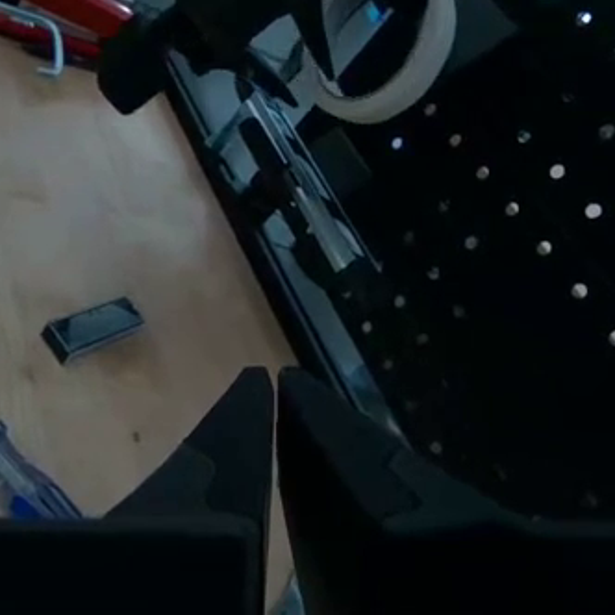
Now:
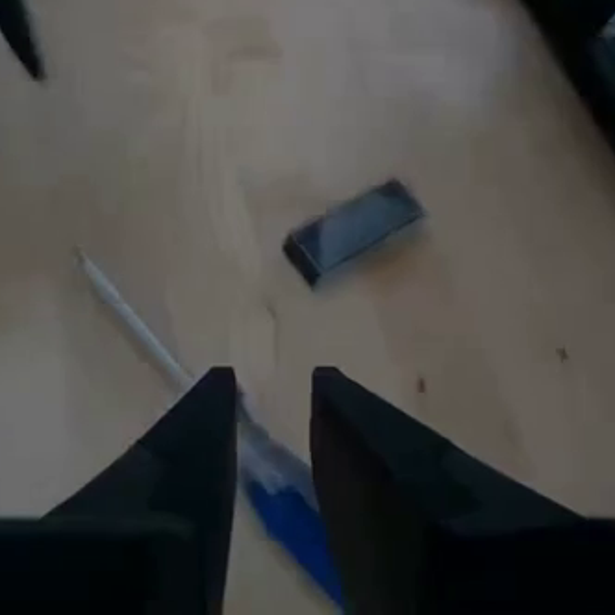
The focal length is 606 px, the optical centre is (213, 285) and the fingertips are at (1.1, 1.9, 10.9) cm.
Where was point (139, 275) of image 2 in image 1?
out of view
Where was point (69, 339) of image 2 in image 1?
out of view
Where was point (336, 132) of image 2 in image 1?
[86, 260]
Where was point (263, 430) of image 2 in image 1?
[19, 454]
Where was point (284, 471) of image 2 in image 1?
[33, 482]
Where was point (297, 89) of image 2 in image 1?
[59, 227]
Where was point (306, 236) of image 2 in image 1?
[60, 326]
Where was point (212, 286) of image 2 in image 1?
out of view
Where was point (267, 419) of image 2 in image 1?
[23, 447]
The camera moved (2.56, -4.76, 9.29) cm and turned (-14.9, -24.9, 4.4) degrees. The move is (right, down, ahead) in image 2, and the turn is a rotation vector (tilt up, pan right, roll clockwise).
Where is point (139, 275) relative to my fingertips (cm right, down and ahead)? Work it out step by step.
Match in image 1: out of view, so can't triangulate
Depth by eye ≈ 24.7 cm
Right of the camera = (x - centre x) × depth / focal length = (139 - 213) × 24.7 / 606 = -3.0 cm
Down from the camera = (y - centre y) × depth / focal length = (275 - 285) × 24.7 / 606 = -0.4 cm
Offset = (right, down, depth) - fingertips = (-3.0, -0.4, 24.7) - (1.1, 1.9, 10.9) = (-4.1, -2.3, 13.8) cm
Between the fingers? no
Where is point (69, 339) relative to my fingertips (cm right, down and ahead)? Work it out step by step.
Match in image 1: out of view, so can't triangulate
Depth by eye ≈ 23.0 cm
Right of the camera = (x - centre x) × depth / focal length = (69 - 213) × 23.0 / 606 = -5.5 cm
Down from the camera = (y - centre y) × depth / focal length = (339 - 285) × 23.0 / 606 = 2.0 cm
Offset = (right, down, depth) - fingertips = (-5.5, 2.0, 23.0) - (1.1, 1.9, 10.9) = (-6.6, 0.1, 12.1) cm
Between the fingers? no
